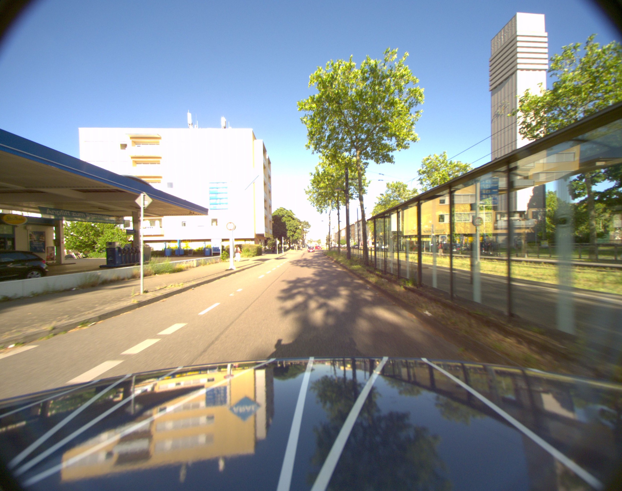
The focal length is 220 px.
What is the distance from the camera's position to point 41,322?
4850 mm

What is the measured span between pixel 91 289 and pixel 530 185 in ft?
44.1

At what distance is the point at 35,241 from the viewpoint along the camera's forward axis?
17.2 metres

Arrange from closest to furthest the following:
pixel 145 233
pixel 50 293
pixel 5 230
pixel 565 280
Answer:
1. pixel 565 280
2. pixel 50 293
3. pixel 5 230
4. pixel 145 233

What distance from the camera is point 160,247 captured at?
1383 inches

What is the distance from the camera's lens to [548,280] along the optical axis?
812 cm

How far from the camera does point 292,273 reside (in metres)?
13.0

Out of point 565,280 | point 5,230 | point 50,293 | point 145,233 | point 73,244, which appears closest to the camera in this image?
point 565,280

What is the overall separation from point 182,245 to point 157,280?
28172 mm

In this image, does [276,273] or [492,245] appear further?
[492,245]

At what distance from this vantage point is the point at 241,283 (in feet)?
33.8

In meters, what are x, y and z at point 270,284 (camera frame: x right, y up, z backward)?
(-1.82, -1.61, -9.55)

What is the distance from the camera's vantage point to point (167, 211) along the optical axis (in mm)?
19201

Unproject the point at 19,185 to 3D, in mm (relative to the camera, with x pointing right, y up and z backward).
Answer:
(-13961, 2964, -10431)

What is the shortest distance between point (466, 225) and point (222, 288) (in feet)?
246

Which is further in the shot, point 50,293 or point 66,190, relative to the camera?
point 66,190

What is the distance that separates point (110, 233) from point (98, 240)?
5.13 metres

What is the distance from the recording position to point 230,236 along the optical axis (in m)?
34.5

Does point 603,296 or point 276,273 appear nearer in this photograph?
point 603,296

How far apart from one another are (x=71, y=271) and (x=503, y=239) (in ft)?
189

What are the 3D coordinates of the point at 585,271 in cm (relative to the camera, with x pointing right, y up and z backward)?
(1200, -104, -959)

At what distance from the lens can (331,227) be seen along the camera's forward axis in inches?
1442

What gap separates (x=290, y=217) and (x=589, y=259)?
61727 millimetres
